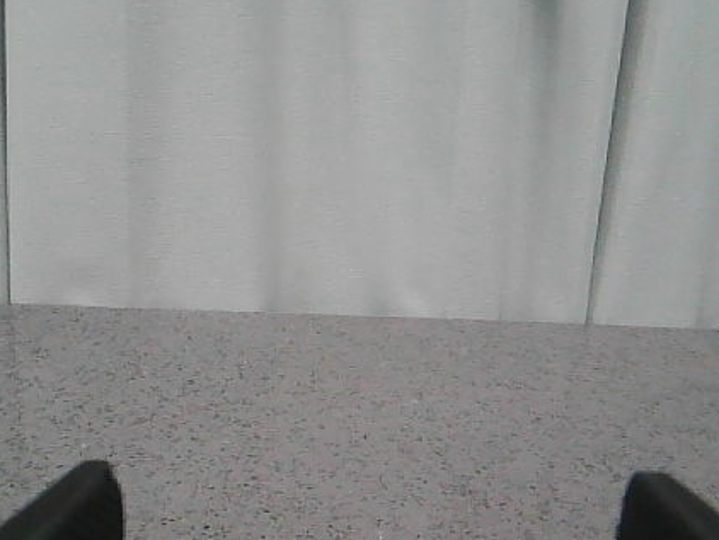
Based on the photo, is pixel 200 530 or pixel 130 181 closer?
pixel 200 530

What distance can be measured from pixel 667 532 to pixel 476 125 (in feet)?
1.725

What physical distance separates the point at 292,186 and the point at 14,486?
29.4cm

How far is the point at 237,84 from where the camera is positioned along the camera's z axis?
0.581 metres

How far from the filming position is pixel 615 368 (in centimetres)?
58.8

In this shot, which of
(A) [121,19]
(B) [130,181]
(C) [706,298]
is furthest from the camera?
(C) [706,298]

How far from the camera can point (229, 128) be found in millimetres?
588

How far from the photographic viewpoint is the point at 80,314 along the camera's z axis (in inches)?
23.58

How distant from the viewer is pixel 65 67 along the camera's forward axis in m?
0.552

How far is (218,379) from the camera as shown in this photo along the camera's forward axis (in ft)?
1.720

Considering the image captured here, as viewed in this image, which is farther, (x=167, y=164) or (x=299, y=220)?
(x=299, y=220)

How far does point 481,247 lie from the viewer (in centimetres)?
63.7

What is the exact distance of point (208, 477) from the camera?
42.3cm

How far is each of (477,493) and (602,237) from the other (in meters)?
0.291

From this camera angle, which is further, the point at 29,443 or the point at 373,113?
the point at 373,113

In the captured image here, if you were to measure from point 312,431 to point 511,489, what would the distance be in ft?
0.377

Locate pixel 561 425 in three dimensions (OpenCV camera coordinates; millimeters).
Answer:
(122, 94, 504)

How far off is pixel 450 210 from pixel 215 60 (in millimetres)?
198

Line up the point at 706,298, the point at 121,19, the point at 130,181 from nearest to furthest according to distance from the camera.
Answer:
the point at 121,19, the point at 130,181, the point at 706,298

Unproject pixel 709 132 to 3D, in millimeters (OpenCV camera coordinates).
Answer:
(260, -102, 624)

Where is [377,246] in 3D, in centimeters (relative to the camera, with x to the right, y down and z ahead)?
(1.4, -1.8, 63.4)

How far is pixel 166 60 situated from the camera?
562mm

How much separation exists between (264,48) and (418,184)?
0.145 metres
